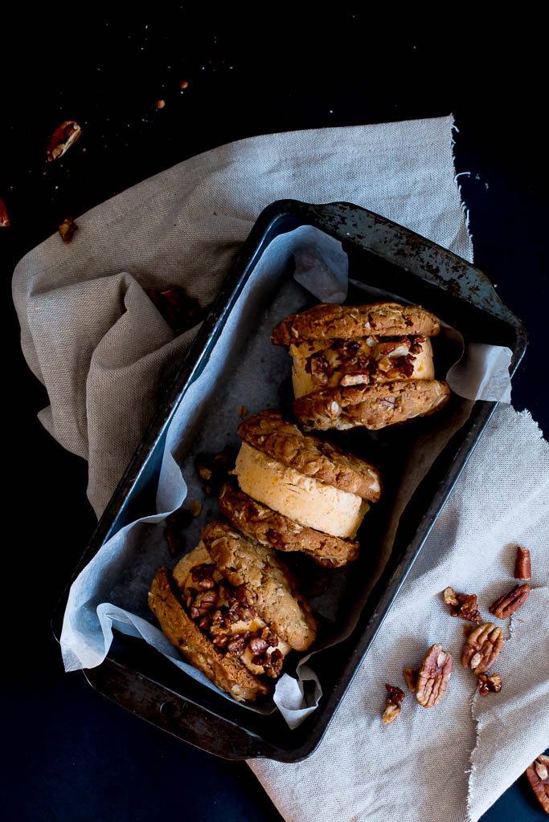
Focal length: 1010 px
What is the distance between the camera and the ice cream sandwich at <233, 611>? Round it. 0.46m
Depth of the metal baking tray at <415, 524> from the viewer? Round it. 0.47m
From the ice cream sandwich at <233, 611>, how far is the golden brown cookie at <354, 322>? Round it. 0.14m
